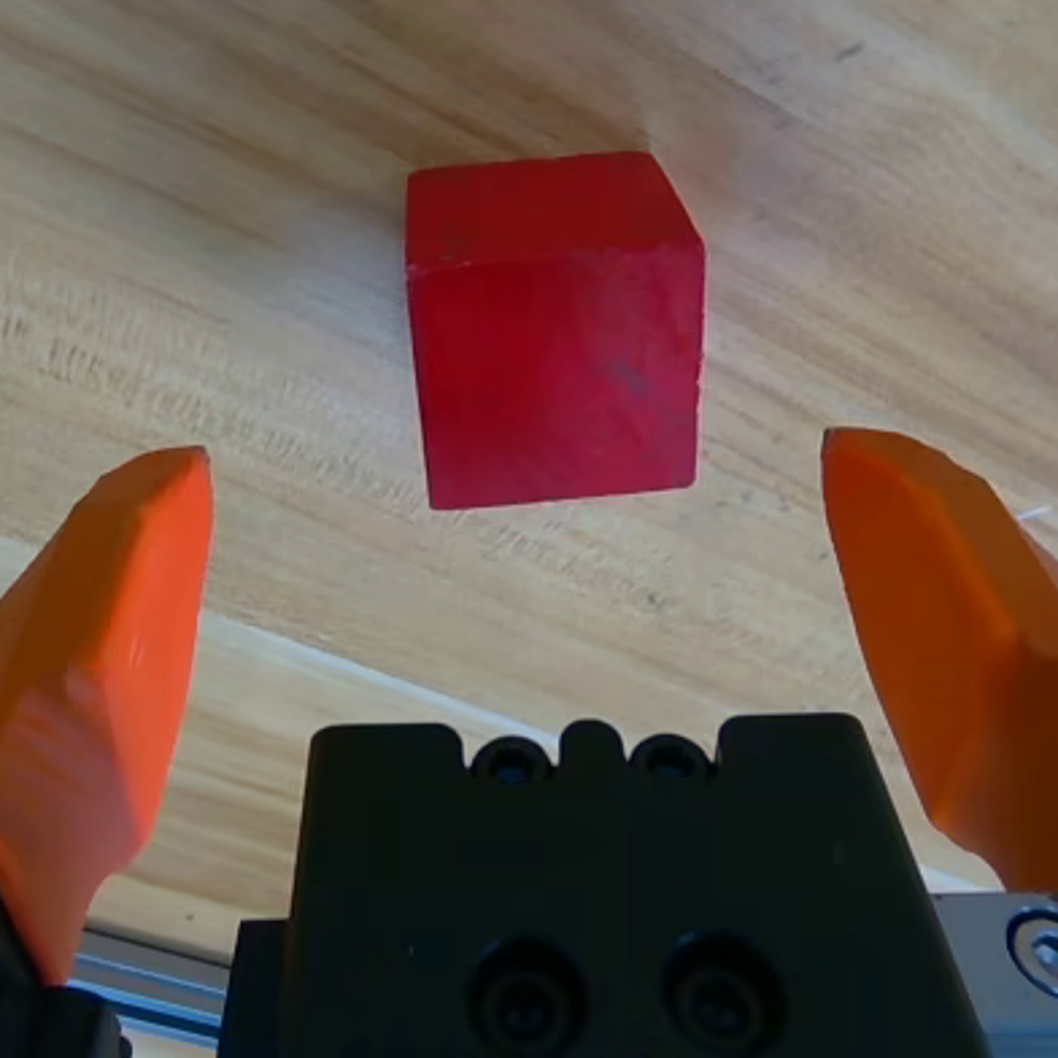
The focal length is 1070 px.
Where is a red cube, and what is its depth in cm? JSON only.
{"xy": [554, 268], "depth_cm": 14.0}
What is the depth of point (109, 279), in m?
0.182
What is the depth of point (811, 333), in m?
0.192
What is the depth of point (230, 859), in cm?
26.4
